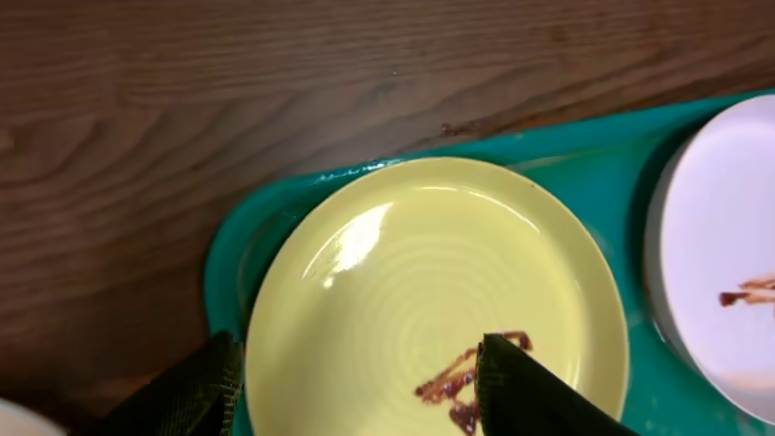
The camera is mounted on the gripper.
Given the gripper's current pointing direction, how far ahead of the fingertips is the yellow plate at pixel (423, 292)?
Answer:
about 101 mm
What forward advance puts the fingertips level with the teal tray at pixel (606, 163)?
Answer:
about 155 mm
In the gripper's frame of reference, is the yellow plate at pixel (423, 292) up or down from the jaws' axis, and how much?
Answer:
62 mm down
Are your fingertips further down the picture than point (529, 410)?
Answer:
no
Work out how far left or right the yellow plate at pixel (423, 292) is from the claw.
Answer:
33 mm right
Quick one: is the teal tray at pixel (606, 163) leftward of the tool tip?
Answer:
no
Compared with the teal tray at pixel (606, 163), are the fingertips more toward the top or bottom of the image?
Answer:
bottom
